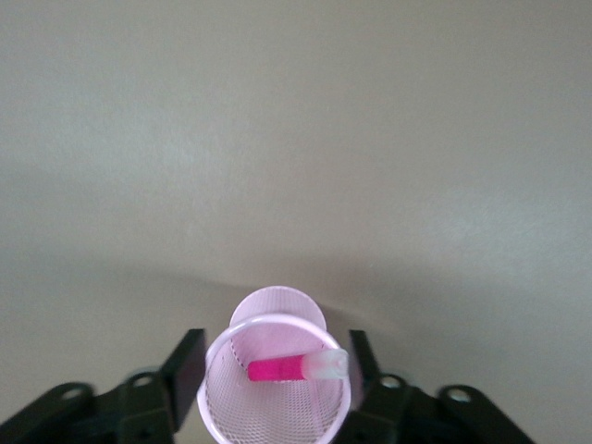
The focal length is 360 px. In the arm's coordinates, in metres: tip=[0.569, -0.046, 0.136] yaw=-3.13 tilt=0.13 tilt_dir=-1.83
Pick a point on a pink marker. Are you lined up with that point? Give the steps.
Pink marker: pixel (327, 364)
Where the gripper would land: (281, 305)
Gap right in the image ~ 0.028 m
Gap up in the image ~ -0.015 m
Image right, in the arm's axes = (cos(yaw), sin(yaw)) = (cos(-3.13), sin(-3.13)) = (-1.000, -0.012)
Image up, in the arm's axes = (-sin(yaw), cos(yaw)) = (0.012, -1.000)
Move = gap right * image right + gap up * image up = 0.028 * (-1.000, -0.012) + (-0.015) * (0.012, -1.000) = (-0.028, 0.015) m
Goal = tip + move = (0.569, -0.046) + (-0.028, 0.015) = (0.541, -0.031) m
Length of the move = sqrt((-0.028)**2 + 0.015**2) = 0.032 m
Lined up (within 0.02 m)? 0.032 >= 0.02, so no
